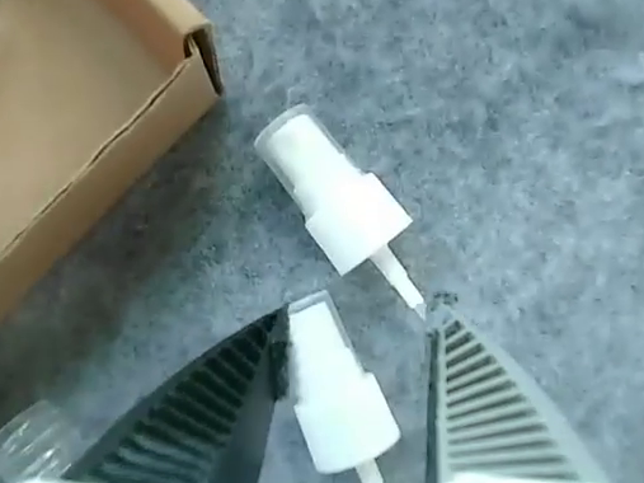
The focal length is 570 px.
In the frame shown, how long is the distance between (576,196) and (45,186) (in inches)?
5.74

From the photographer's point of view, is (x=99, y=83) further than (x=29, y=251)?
Yes

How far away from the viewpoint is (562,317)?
6.26 inches

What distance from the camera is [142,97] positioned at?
0.16 meters

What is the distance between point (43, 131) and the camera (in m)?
0.16

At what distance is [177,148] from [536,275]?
0.10 m

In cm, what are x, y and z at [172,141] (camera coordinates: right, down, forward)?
(-4.0, -2.7, 15.4)

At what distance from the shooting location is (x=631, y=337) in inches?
6.28

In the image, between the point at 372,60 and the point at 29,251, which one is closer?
the point at 29,251

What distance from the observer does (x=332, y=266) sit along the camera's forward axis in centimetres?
15.7

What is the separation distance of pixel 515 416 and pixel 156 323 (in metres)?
0.10

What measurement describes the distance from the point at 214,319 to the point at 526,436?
3.55 inches

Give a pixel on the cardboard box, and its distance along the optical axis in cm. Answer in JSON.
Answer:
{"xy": [26, 181], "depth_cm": 15.6}

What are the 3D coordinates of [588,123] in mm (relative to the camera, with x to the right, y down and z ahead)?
(73, -32, 161)

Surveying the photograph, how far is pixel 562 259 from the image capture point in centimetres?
16.0

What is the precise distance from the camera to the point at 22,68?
158 millimetres

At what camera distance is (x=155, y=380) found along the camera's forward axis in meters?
0.15

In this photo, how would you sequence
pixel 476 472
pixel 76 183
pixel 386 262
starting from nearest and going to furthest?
pixel 476 472 < pixel 76 183 < pixel 386 262
